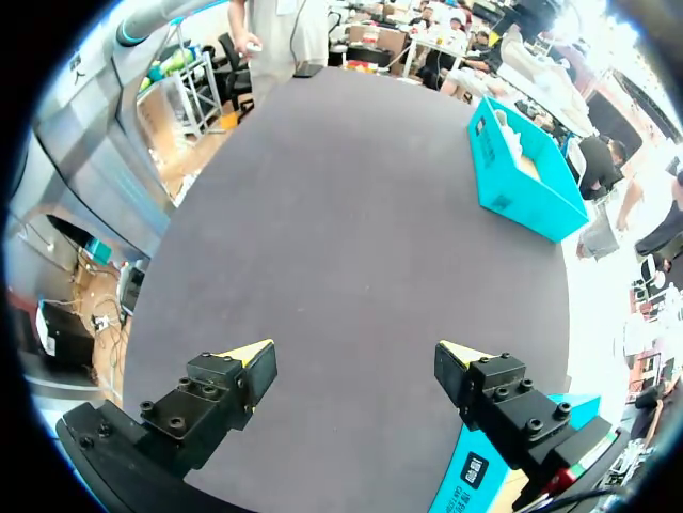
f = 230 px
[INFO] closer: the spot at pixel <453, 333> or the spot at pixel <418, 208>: spot at pixel <453, 333>
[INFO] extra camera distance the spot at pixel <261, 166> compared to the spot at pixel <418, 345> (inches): 3.7
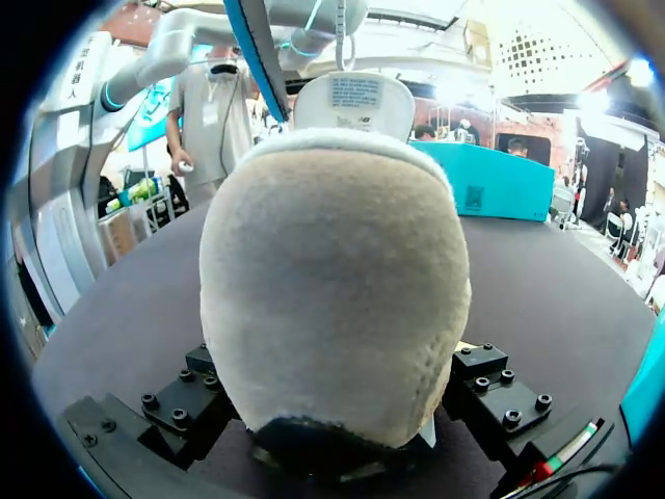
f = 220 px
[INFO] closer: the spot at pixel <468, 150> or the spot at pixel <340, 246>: spot at pixel <340, 246>
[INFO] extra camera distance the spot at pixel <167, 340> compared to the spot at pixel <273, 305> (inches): 3.1
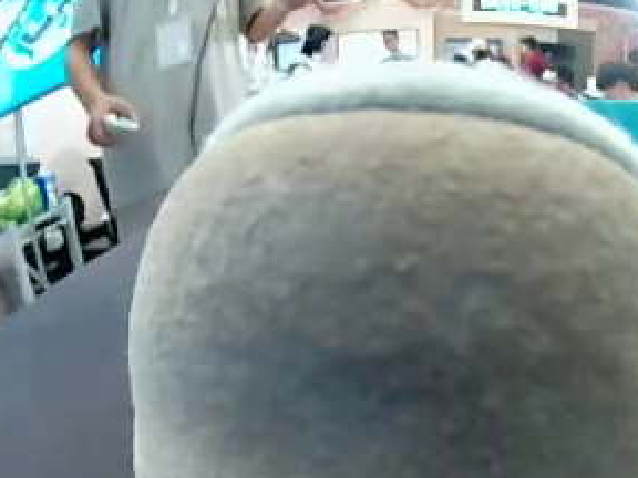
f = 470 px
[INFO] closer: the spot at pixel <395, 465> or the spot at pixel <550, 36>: spot at pixel <395, 465>
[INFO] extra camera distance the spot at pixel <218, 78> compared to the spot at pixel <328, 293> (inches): 37.2
